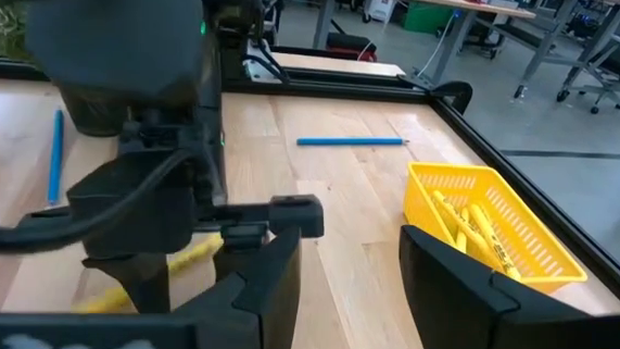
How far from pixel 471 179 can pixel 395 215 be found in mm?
99

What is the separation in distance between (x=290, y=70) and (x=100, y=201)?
505 mm

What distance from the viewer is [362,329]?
274 mm

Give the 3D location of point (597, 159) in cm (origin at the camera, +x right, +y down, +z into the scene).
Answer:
(228.7, -12.0, 271.1)

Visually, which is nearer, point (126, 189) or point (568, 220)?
point (126, 189)

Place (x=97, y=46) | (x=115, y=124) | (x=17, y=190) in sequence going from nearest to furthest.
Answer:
(x=97, y=46) < (x=17, y=190) < (x=115, y=124)

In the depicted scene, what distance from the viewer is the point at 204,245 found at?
0.310m

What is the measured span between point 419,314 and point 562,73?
568.7cm

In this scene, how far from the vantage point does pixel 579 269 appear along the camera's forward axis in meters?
0.289

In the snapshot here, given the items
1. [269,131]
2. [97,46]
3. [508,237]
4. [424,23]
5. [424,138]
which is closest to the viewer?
[97,46]

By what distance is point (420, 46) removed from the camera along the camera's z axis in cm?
408.5

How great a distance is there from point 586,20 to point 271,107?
206.85 inches

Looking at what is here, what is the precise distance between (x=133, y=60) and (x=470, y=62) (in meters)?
4.728

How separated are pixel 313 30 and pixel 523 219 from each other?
3.450m

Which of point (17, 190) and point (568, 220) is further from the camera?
point (568, 220)

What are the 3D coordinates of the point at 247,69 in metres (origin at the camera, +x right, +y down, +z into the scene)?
(-0.101, -0.168, 0.563)

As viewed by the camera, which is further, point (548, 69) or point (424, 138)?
point (548, 69)

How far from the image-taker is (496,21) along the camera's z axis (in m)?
3.929

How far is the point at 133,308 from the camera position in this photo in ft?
0.835

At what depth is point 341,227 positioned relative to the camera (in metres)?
0.359

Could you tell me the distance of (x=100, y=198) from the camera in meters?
0.144

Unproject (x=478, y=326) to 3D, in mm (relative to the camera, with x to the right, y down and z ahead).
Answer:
(30, 27, 61)

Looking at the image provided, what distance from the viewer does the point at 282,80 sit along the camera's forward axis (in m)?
0.566
